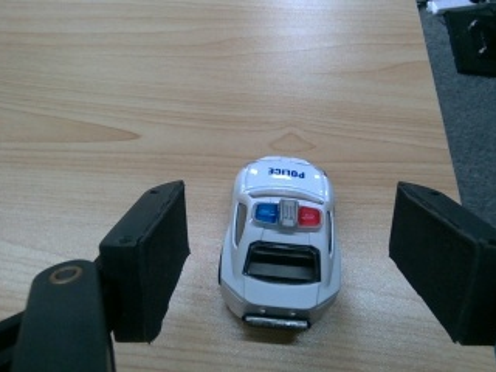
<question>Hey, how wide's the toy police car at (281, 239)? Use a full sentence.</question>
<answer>The toy police car at (281, 239) is approximately 1.5 inches in width.</answer>
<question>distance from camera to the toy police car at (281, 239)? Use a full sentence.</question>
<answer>Seen from the camera, the toy police car at (281, 239) lies at a depth of 4.1 inches.</answer>
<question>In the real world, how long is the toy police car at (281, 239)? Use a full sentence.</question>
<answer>At its longest, the toy police car at (281, 239) measures roughly 2.6 inches.</answer>
